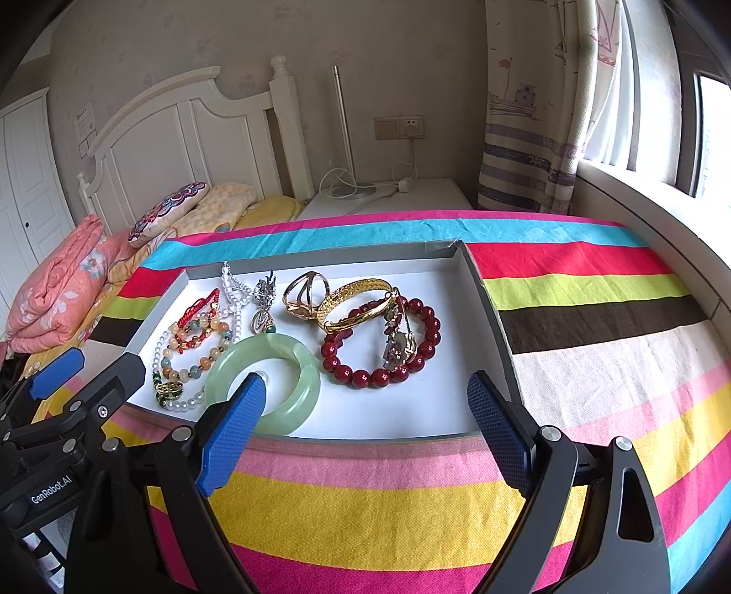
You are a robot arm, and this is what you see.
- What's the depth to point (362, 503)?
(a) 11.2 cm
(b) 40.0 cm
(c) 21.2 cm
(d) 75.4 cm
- (a)
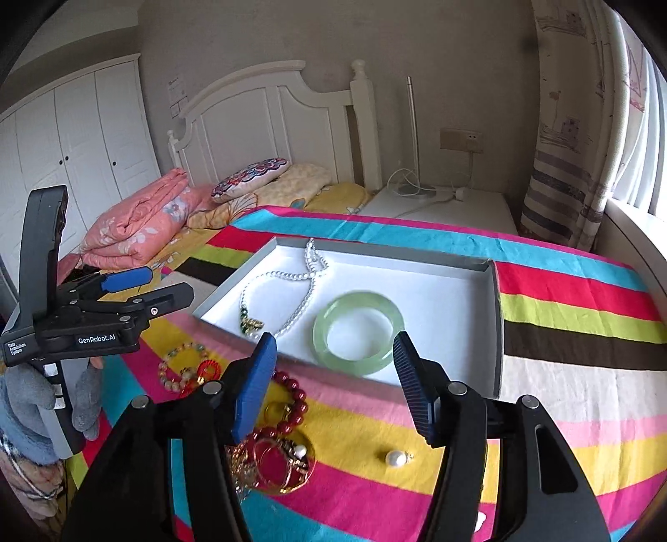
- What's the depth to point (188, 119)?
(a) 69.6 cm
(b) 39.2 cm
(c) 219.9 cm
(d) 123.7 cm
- (d)
